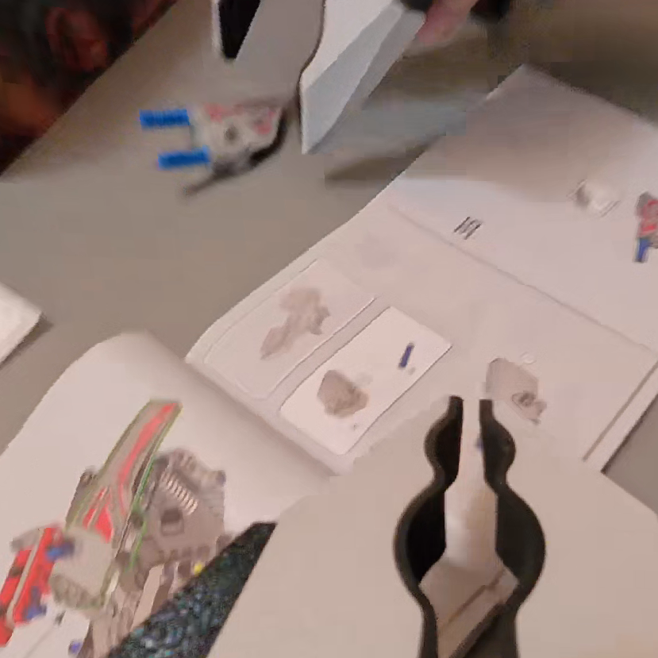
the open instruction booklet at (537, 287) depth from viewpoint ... 21.9 cm.
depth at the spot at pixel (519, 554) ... 9.5 cm.
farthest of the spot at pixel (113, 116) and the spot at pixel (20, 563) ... The spot at pixel (113, 116).
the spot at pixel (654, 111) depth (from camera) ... 26.4 cm.
